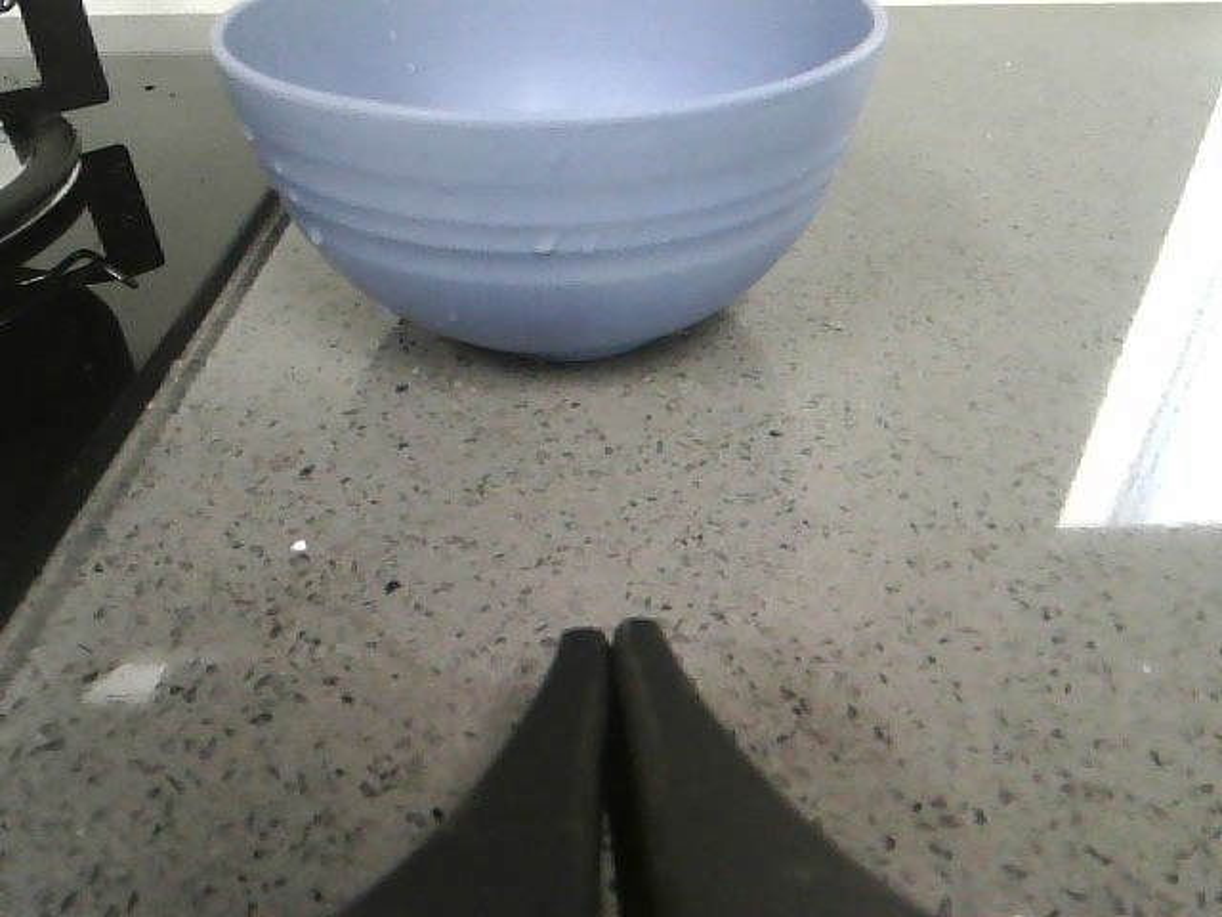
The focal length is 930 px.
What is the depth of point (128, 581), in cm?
17.5
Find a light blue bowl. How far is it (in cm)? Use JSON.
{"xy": [556, 213], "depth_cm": 16.1}
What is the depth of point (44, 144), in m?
0.314
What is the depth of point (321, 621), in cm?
16.7
